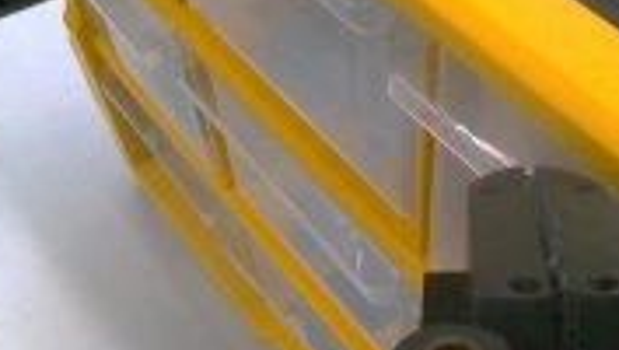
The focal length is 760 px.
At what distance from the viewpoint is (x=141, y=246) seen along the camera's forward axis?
0.459 meters

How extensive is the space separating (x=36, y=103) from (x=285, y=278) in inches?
11.52

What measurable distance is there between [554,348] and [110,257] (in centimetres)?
40.4

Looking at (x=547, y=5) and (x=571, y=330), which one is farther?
(x=547, y=5)

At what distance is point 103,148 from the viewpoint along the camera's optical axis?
0.508 metres

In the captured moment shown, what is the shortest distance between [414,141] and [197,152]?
18.5cm

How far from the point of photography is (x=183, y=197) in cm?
44.6

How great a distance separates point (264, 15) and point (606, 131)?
0.415 ft

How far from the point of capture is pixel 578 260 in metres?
0.079

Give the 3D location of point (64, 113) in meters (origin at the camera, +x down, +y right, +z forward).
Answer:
(-0.039, -0.153, 0.529)

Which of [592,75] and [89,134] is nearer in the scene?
[592,75]

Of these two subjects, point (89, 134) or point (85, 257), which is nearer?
point (85, 257)

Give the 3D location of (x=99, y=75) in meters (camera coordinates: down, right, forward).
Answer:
(-0.050, -0.101, 0.408)

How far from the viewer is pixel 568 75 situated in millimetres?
95

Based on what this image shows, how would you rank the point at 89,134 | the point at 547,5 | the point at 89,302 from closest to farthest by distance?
1. the point at 547,5
2. the point at 89,302
3. the point at 89,134

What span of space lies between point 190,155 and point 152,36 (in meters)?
0.080

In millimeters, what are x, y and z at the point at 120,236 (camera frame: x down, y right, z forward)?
(35, -104, 465)

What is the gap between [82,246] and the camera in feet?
1.519

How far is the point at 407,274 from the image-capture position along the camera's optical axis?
192mm

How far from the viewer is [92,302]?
43.9 centimetres

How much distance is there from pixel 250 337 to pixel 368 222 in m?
0.234

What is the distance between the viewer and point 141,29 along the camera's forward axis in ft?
0.913

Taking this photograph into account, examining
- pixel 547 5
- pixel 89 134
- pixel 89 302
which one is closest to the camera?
pixel 547 5
